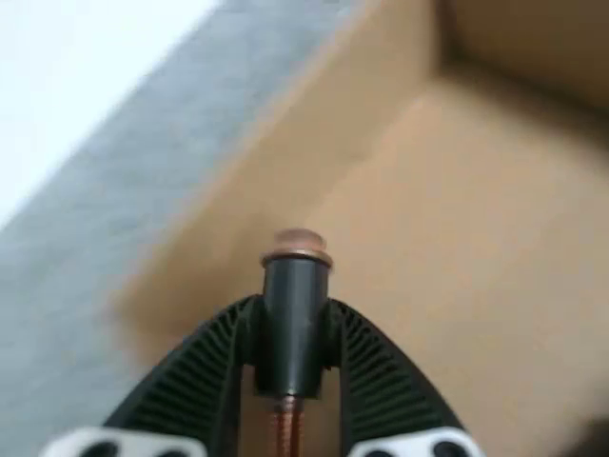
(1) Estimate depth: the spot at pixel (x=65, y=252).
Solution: Estimated at 254 millimeters.
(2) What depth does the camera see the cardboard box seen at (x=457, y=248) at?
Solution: I'd estimate 147 millimeters.
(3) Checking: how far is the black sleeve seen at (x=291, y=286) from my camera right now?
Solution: Somewhere near 117 millimeters.
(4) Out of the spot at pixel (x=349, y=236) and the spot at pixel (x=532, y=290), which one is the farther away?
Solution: I'd go with the spot at pixel (x=349, y=236).
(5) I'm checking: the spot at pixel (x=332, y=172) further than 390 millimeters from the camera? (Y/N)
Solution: N.
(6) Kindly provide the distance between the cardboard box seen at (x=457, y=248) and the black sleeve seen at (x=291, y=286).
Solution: roughly 63 millimeters
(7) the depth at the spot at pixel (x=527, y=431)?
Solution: It's about 120 millimeters away.
